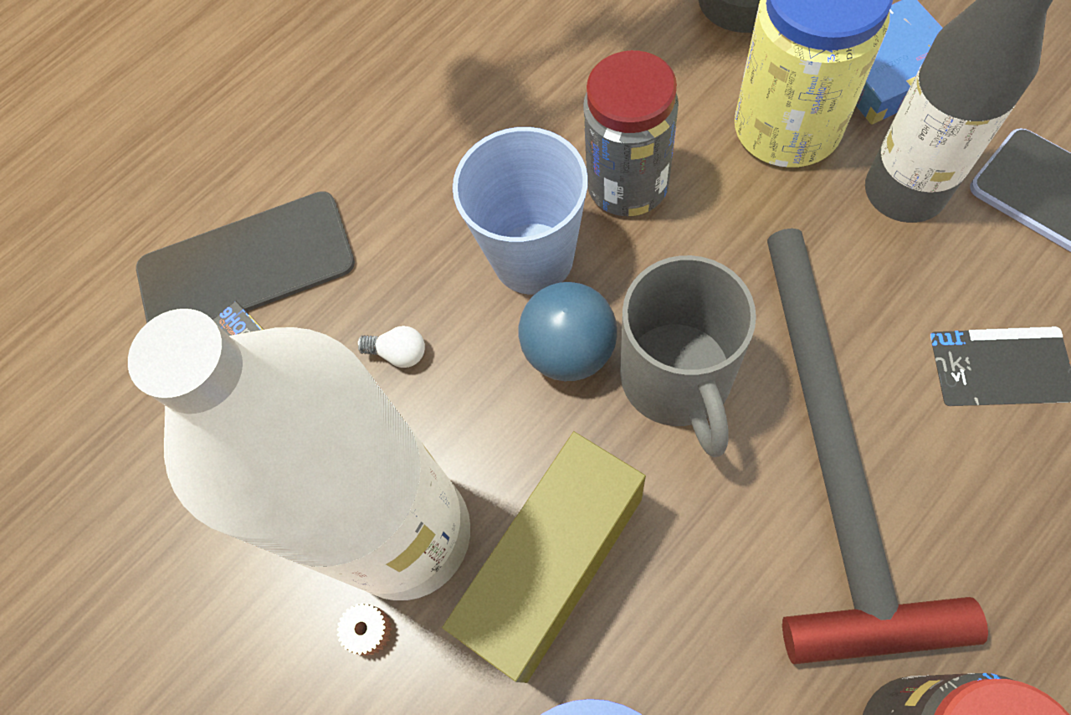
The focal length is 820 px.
The additional distance from the camera to the cup located at (523, 203), beyond the hammer located at (852, 504), is 9.8 cm.
The direct distance between the bulb located at (395, 346) and the hammer located at (852, 504) works out to 31.3 cm.
The surface at (507, 190) is at a depth of 58.1 cm.
In this image, the depth of the bulb located at (395, 346) is roughly 56.2 cm.
The estimated depth of the gear located at (356, 627) from the camera is 50.6 cm.
In this image, the depth of the surface at (40, 450) is roughly 58.6 cm.
Between the surface at (820, 608) and the surface at (371, 365), the greater distance from the camera belongs to the surface at (371, 365).
The z-distance from the camera to the surface at (617, 87) is 52.3 cm.
